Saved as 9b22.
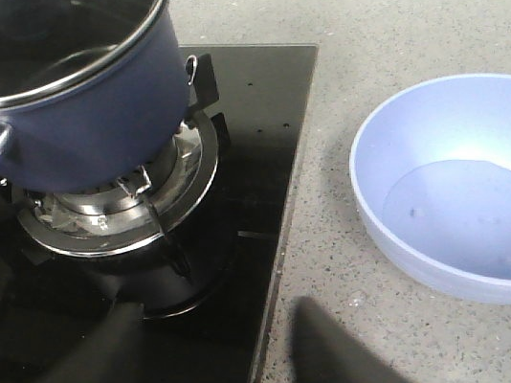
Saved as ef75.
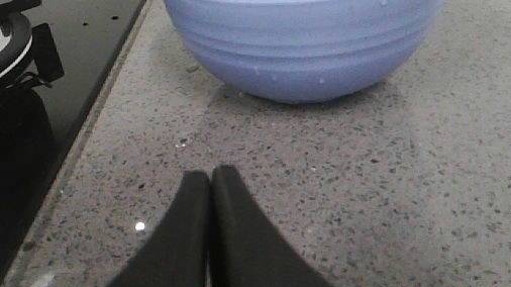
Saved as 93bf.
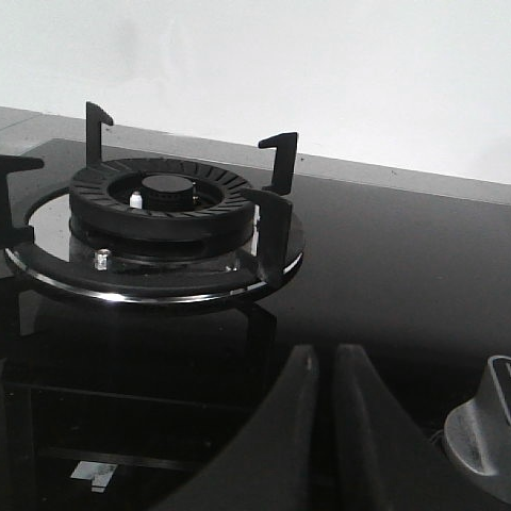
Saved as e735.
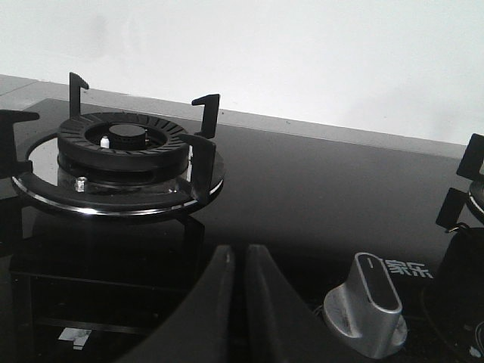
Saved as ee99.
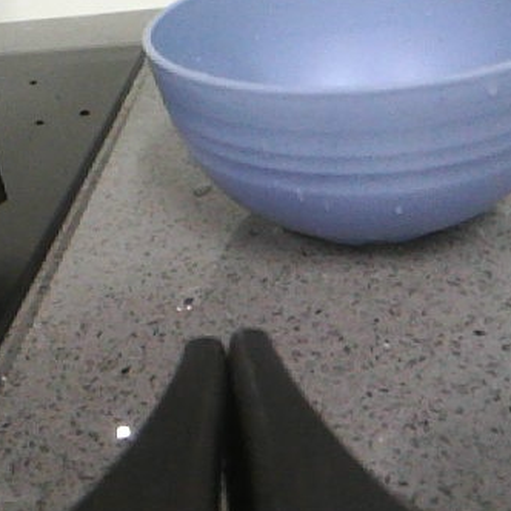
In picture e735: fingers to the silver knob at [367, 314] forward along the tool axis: 3.8 cm
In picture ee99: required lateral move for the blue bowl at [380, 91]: right
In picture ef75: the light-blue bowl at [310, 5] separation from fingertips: 9.8 cm
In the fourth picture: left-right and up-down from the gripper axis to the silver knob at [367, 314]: right 5.7 cm, then down 5.1 cm
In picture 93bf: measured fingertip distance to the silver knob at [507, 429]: 8.3 cm
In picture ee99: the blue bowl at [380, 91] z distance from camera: 18.9 cm
